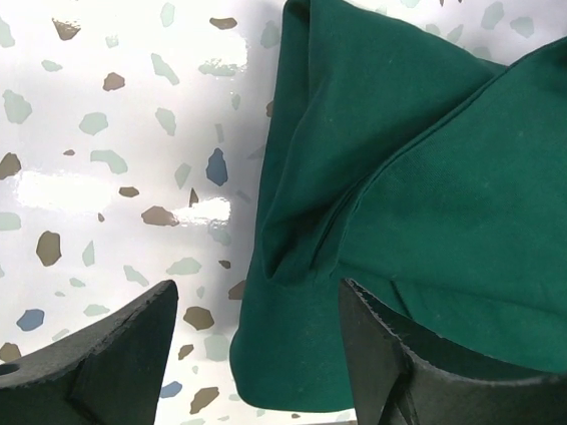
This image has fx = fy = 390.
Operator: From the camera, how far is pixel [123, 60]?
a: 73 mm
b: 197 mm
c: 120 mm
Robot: b
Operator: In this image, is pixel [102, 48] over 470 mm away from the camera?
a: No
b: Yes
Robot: a
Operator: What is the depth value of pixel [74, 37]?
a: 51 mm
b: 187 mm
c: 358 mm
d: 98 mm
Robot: b
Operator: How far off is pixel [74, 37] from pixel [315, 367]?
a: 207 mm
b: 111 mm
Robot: a
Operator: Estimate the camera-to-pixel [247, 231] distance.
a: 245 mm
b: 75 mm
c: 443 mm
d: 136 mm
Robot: a
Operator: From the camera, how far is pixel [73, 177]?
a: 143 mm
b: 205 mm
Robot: b
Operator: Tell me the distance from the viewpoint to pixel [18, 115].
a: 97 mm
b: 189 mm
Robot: b
